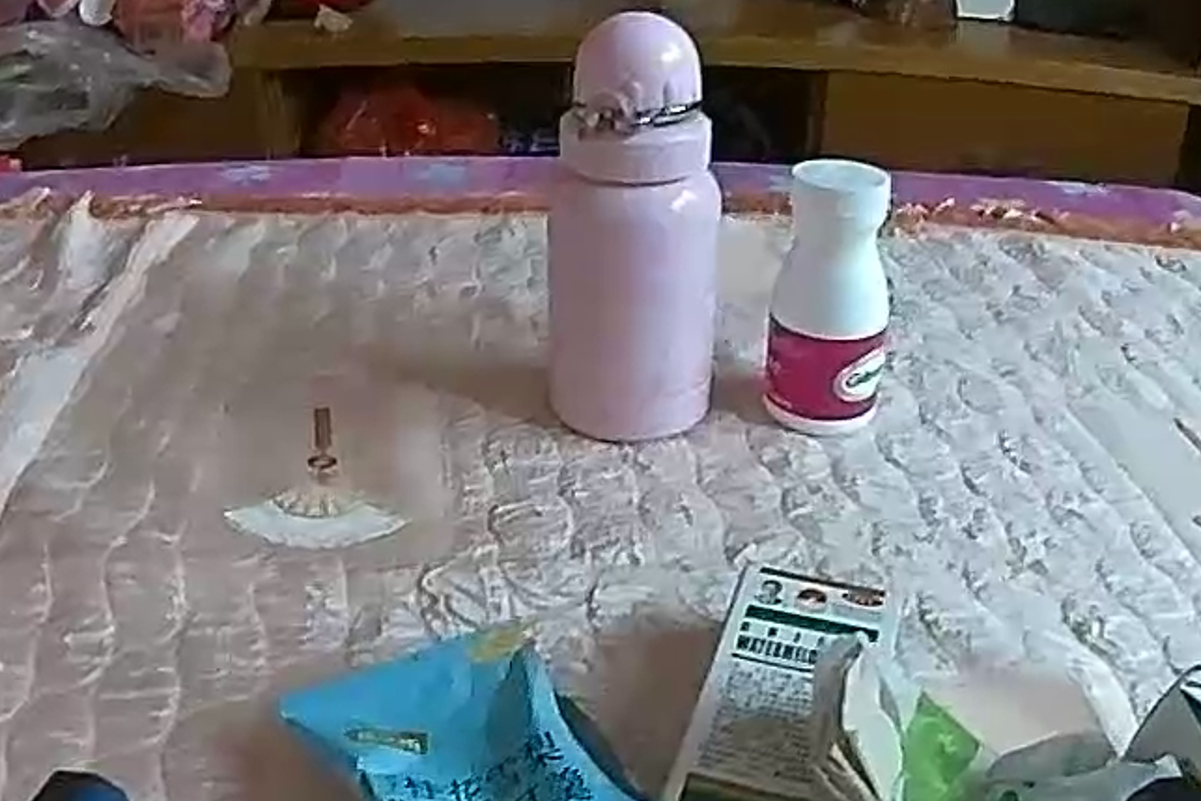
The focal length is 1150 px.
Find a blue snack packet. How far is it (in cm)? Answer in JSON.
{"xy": [503, 798], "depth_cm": 28.5}
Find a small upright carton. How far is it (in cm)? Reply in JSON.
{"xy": [776, 710], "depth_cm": 30.3}
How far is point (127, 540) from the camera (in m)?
0.406
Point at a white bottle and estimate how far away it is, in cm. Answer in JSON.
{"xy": [833, 292], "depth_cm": 44.9}
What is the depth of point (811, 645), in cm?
32.6
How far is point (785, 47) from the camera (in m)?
1.408
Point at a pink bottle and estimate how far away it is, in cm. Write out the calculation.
Pixel: (630, 243)
Edge pixels: (634, 10), (634, 443)
Size in the image = 443 − 10 = 433 px
Actual size ≈ 17.2 cm
Distance = focal length × actual size / size in the image = 1150 × 17.2 / 433 = 45.7 cm
